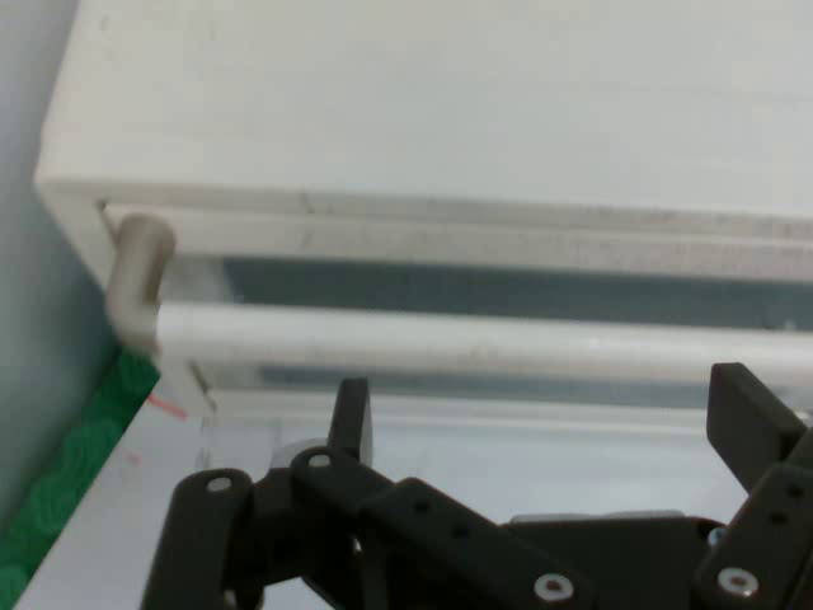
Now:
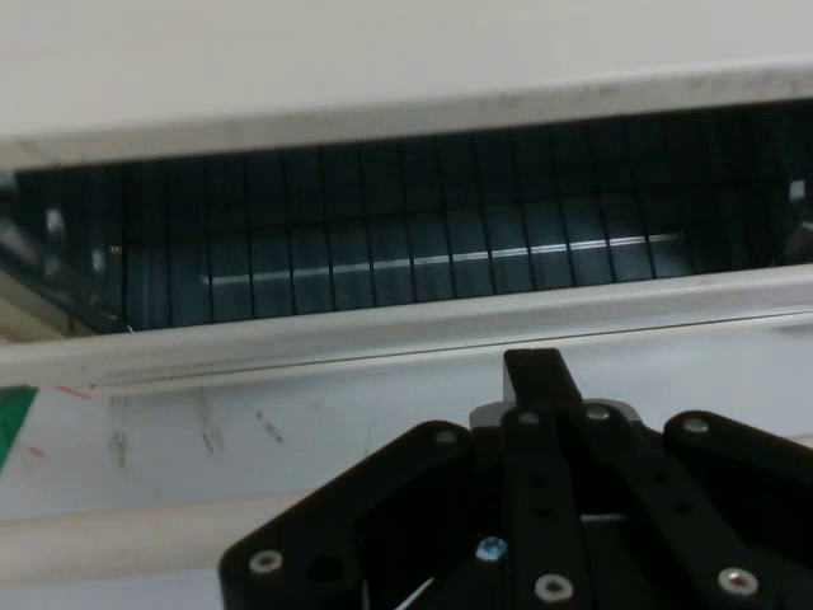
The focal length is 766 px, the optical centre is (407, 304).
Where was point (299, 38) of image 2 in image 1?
[476, 158]
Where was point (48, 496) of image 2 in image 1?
[139, 495]
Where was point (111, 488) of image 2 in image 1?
hidden
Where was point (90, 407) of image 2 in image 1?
[184, 425]
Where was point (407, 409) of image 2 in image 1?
[448, 464]
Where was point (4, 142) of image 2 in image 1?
[286, 196]
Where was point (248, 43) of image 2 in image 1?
[444, 157]
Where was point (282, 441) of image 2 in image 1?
hidden
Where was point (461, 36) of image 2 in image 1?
[578, 170]
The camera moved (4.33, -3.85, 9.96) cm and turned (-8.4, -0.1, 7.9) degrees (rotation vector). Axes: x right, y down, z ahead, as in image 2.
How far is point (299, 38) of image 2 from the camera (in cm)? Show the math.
In image 1: (476, 158)
Lens distortion: small
With the camera's turn undone = (476, 158) rotated by (8.4, 0.1, -7.9) degrees = (451, 29)
Shift in x = 451 - 299 = 152 px
Pixels from centre = 451 - 407 = 44 px
Depth = (focal length * move right - pixels from centre * move ahead) / shift = (766 * 4.33 - 44 * 9.96) / 152 = (3316.78 - 438.24) / 152 = 2878.54 / 152 = 18.9 cm
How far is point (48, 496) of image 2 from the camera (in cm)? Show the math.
In image 1: (139, 495)
Lens distortion: small
With the camera's turn undone = (139, 495) rotated by (8.4, 0.1, -7.9) degrees = (168, 413)
Shift in x = 168 - 48 = 120 px
Pixels from centre = 168 - 407 = -239 px
Depth = (focal length * move right - pixels from centre * move ahead) / shift = (766 * 4.33 - (-239) * 9.96) / 120 = (3316.78 - (-2380.44)) / 120 = 5697.22 / 120 = 47.5 cm
